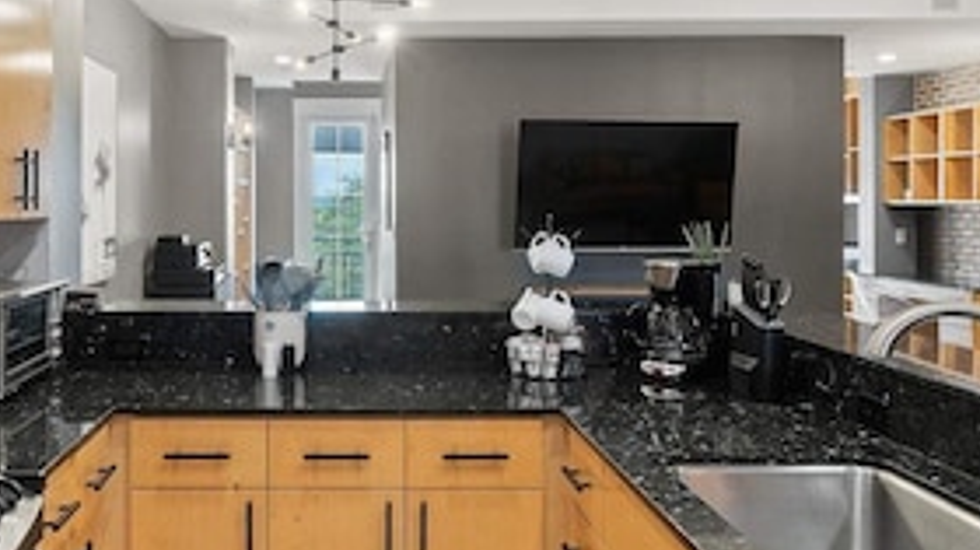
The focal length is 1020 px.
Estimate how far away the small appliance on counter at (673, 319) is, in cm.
293.6
